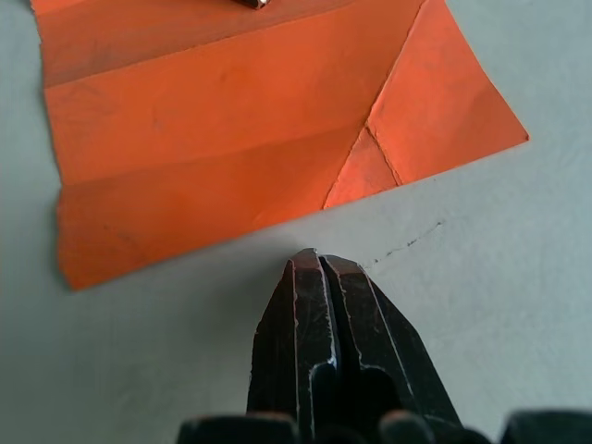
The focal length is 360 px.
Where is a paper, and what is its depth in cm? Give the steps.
Position in the image: (213, 120)
Edge pixels: (54, 144), (502, 98)
Span in pixels = √((502 - 54)² + (144 - 98)²) = 450 px
Real span ≈ 15.5 cm
Distance from the camera = focal length × real span / span in pixels = 360 × 15.5 / 450 = 12.4 cm
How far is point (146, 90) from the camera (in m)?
0.126
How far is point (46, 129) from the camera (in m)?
0.124
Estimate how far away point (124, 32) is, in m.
0.134
